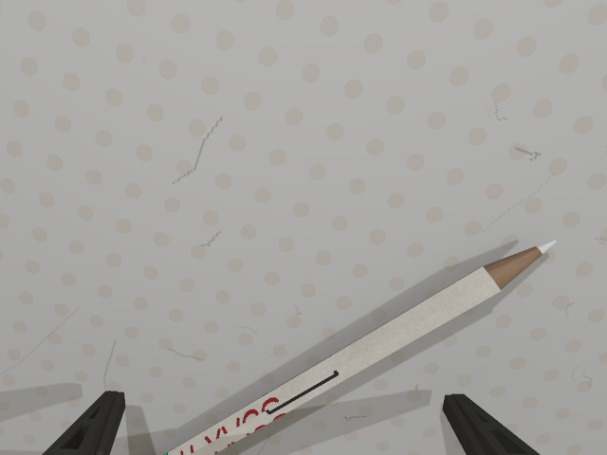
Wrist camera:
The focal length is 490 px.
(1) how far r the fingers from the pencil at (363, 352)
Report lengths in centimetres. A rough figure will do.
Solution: 3 centimeters
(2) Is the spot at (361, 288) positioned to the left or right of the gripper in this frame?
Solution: right
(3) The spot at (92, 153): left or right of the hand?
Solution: left
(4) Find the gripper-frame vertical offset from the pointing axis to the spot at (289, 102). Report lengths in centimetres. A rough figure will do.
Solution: up by 8 centimeters
